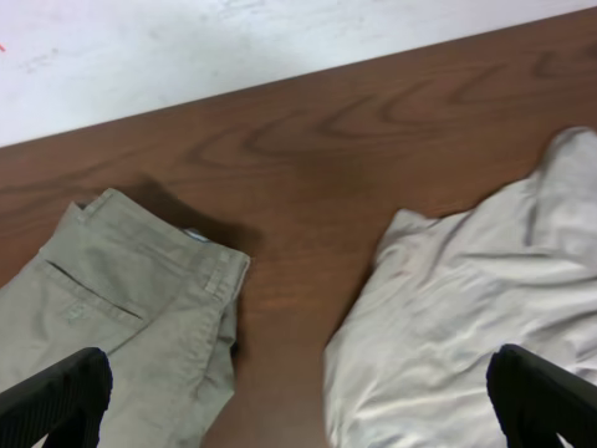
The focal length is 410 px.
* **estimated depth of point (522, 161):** 55.0 centimetres
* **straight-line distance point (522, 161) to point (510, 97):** 10.5 centimetres
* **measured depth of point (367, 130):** 59.1 centimetres
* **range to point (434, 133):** 57.8 centimetres
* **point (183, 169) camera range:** 59.8 centimetres
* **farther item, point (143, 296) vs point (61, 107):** point (61, 107)
